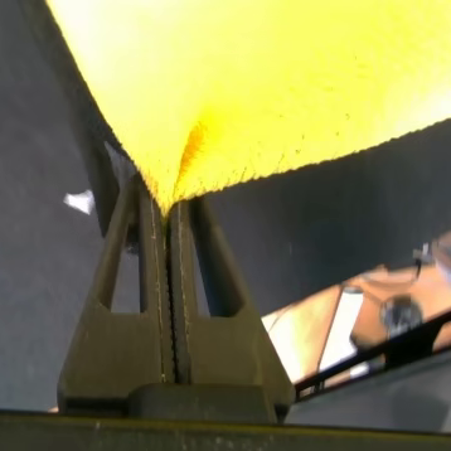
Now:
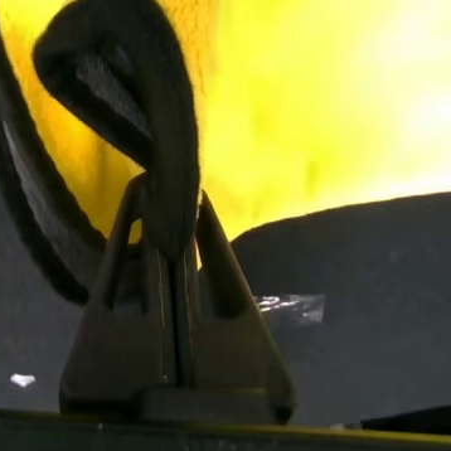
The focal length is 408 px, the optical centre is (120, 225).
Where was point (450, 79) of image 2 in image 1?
out of view
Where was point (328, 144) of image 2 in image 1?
out of view
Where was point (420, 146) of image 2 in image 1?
out of view
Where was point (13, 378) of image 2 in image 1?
[69, 198]
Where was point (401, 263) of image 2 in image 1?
out of view
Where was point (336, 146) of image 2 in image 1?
out of view
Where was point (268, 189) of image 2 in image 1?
out of view
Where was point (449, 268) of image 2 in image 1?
out of view
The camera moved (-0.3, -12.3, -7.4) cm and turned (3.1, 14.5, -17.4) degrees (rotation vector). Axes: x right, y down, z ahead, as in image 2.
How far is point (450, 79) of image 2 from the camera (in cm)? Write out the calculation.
In image 1: out of view, so can't triangulate
Estimated depth ~ 19.3 cm
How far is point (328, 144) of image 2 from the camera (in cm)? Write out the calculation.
In image 1: out of view, so can't triangulate
Estimated depth ~ 20.4 cm
